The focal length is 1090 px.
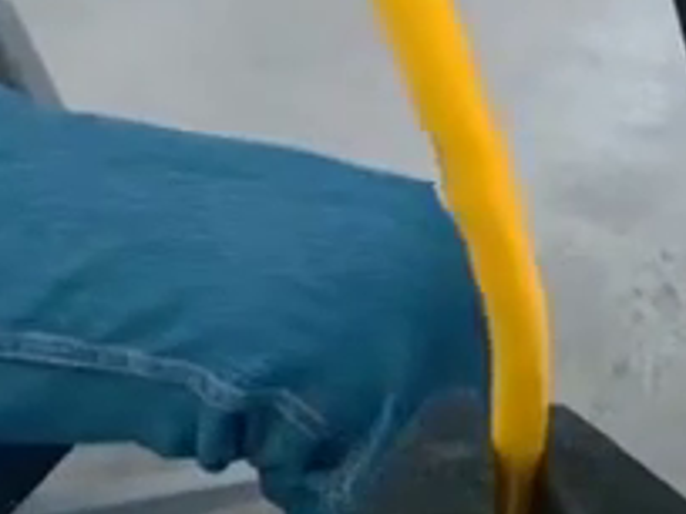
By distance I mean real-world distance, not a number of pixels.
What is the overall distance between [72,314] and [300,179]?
129 mm

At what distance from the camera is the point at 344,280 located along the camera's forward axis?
476 millimetres

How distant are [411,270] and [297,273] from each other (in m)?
0.050

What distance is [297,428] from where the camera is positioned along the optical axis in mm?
493

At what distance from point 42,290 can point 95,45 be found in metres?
1.376

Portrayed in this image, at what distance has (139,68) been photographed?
1.772 meters

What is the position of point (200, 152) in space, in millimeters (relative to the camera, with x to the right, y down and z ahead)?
(-70, -52, 548)

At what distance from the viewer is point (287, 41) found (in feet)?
5.678

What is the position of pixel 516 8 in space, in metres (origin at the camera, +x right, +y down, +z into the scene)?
(0.266, -0.380, 1.657)

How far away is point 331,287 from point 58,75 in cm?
144.9

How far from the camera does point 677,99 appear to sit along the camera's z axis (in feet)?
4.740

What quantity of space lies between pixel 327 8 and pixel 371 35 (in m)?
0.115

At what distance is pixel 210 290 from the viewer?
49.5 centimetres

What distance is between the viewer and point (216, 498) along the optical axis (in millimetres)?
1061

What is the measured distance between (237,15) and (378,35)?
26.4 centimetres

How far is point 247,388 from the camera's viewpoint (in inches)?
19.08

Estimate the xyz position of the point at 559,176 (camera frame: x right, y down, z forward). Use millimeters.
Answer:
(282, -104, 1403)

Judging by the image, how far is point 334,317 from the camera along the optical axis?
473 millimetres
